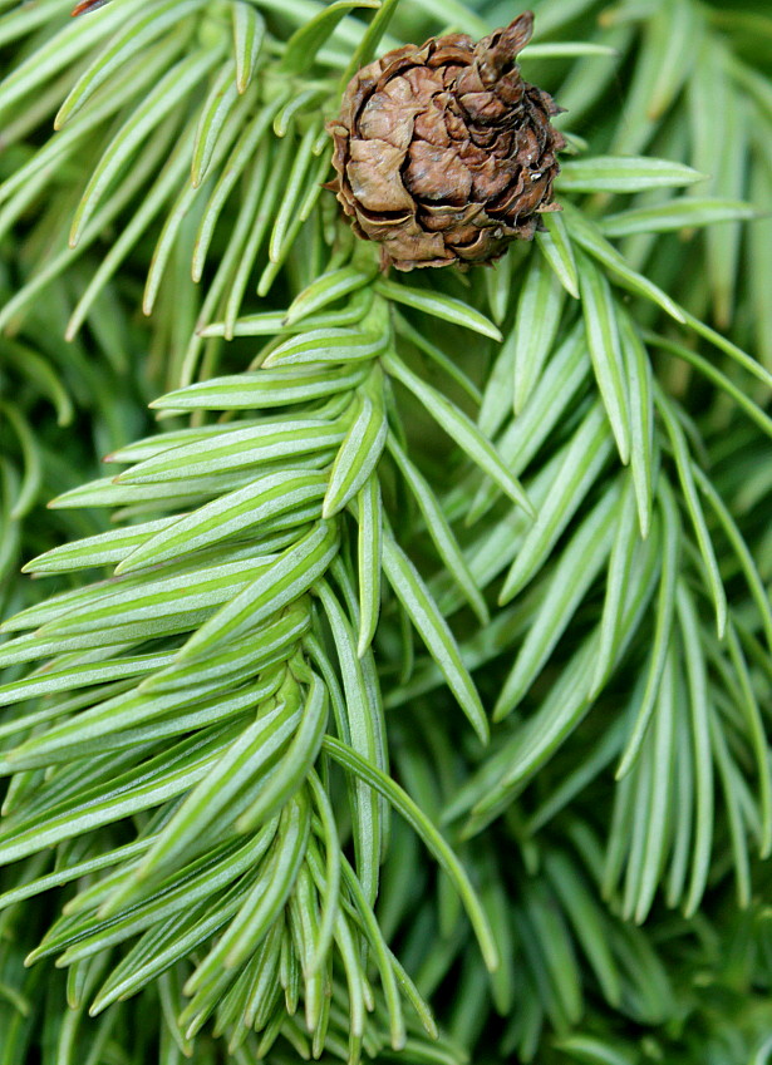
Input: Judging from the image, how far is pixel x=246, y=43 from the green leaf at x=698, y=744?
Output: About 10.6 centimeters.
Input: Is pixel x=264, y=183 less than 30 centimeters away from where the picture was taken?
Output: Yes.
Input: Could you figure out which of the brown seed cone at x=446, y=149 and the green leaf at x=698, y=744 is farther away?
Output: The green leaf.
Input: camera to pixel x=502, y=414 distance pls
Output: About 18.8 centimeters.
